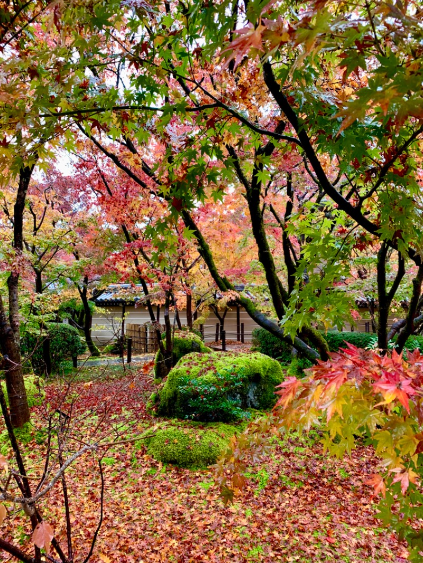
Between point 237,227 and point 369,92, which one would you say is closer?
point 369,92

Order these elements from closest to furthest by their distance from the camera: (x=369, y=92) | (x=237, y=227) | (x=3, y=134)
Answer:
(x=369, y=92) < (x=3, y=134) < (x=237, y=227)

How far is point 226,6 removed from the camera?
153cm

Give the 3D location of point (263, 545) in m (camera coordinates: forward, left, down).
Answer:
(3.36, -0.53, 2.72)

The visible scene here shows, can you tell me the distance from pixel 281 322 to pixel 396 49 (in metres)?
2.08

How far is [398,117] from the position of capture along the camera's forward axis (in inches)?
42.0

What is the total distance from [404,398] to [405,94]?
110cm

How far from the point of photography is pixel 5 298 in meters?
8.29

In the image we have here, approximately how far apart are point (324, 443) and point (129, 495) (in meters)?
3.54

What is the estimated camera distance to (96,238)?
991 centimetres

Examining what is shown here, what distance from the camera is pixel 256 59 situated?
120 inches

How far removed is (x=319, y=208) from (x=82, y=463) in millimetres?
5974

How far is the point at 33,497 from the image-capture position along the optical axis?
151 cm

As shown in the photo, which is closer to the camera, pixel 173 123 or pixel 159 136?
pixel 159 136

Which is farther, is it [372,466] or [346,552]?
[372,466]

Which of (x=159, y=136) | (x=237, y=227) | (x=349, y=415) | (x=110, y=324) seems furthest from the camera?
(x=110, y=324)

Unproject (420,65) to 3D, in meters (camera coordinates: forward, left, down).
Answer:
(1.19, -0.76, -0.79)

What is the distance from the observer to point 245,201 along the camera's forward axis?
7438 mm

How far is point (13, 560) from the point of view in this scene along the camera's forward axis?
9.80 ft

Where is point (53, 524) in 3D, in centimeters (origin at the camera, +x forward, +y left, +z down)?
(301, 145, 224)

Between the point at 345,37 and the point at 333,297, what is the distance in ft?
5.87

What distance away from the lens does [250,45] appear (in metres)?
1.11

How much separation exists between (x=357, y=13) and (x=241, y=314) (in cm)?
1880
